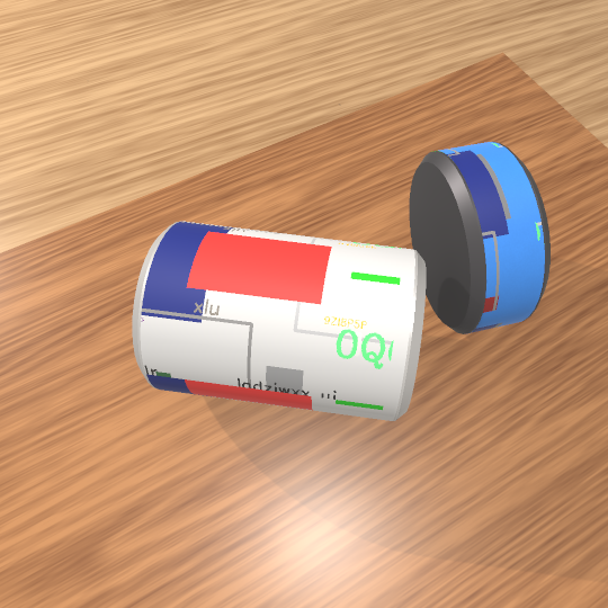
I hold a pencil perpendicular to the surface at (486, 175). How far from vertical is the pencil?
about 3°
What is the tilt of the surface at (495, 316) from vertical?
about 3°
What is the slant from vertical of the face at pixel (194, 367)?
about 26°
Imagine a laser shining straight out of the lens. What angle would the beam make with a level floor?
about 61°
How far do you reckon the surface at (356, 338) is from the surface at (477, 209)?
about 7 centimeters
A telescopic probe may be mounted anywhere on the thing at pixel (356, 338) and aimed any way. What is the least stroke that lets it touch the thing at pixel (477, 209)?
about 1 centimeter
